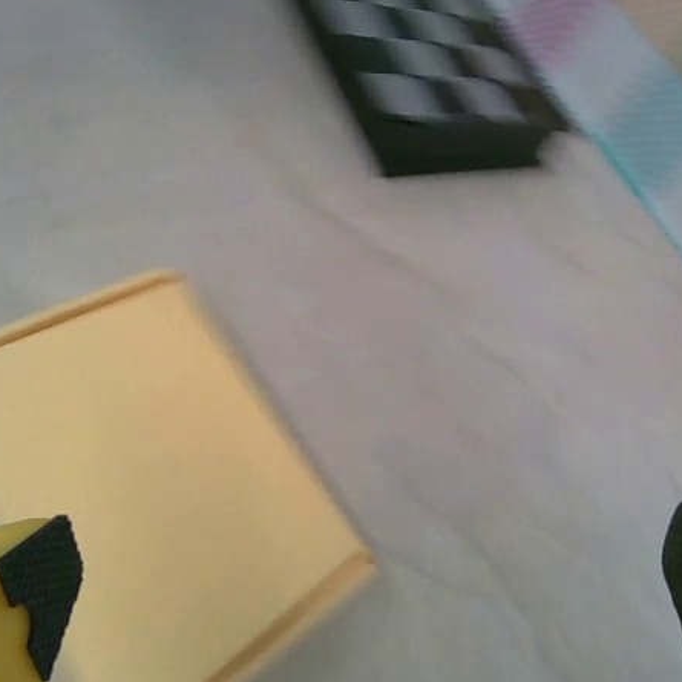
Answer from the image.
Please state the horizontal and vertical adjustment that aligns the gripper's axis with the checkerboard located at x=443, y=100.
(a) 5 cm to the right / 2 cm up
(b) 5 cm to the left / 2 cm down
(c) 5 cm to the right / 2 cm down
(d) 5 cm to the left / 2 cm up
(a)

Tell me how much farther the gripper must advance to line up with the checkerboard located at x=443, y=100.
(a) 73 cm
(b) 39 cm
(b)

